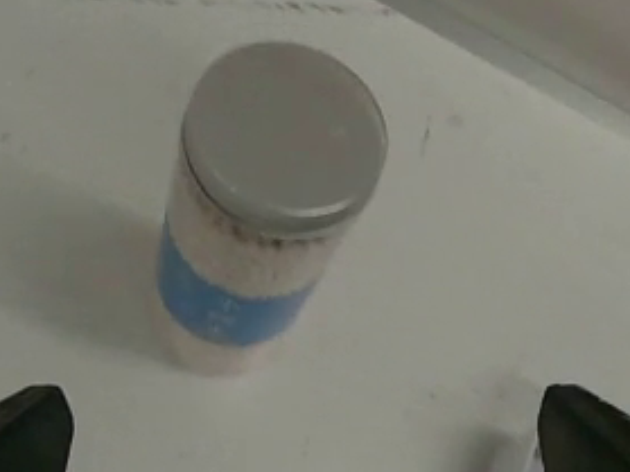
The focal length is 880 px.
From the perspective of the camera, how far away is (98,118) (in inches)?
16.15

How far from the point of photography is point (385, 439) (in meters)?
0.374

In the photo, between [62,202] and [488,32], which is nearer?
[62,202]

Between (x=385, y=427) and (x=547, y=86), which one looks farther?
(x=547, y=86)

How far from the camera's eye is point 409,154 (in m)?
0.443

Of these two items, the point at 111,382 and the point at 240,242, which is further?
the point at 111,382

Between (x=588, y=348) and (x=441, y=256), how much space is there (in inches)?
3.29

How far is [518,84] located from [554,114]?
0.99 inches

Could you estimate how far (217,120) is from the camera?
0.807ft

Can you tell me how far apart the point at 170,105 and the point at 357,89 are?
181 mm

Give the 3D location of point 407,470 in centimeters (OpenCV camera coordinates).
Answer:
(4.0, 10.0, 36.9)

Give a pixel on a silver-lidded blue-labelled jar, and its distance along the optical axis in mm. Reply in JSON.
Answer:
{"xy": [267, 206], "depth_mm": 240}

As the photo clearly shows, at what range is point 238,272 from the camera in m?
0.275

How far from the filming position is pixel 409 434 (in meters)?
0.377

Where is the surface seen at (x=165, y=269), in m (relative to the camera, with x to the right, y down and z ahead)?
(-0.053, 0.012, 0.312)

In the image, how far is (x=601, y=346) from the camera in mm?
420

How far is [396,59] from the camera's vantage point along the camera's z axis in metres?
0.468

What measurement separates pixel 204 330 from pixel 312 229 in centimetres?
9.3
